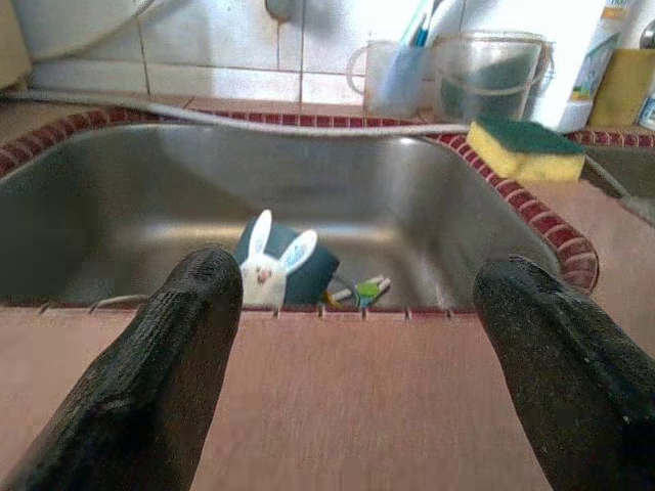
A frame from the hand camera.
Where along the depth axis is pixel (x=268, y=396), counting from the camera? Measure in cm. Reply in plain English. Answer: In this image, the depth of pixel (x=268, y=396) is roughly 14.4 cm.
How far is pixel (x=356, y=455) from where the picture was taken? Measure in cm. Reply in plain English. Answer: The estimated depth of pixel (x=356, y=455) from the camera is 12.8 cm.
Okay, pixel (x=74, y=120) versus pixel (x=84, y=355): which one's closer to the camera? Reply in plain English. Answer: Of the two, pixel (x=74, y=120) and pixel (x=84, y=355), the one nearest the camera is pixel (x=84, y=355).
